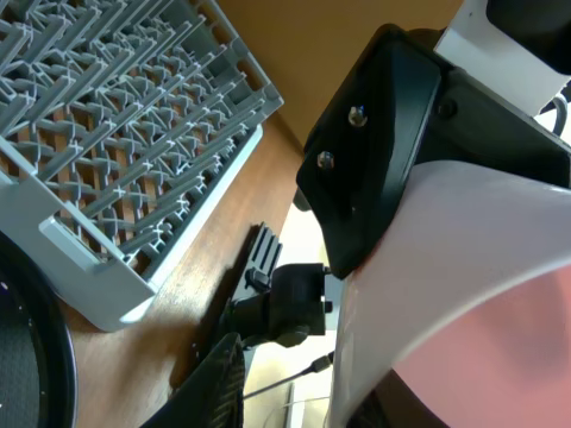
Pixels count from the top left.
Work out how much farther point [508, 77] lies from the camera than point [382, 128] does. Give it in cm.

2.5 cm

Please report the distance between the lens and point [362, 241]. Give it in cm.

10.9 cm

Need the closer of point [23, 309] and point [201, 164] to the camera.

Point [23, 309]

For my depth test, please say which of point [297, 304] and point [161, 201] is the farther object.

Point [161, 201]

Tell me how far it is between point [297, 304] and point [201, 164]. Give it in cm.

25.3 cm

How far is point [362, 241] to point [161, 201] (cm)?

44.0 cm

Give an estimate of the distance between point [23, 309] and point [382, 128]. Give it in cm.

37.1 cm

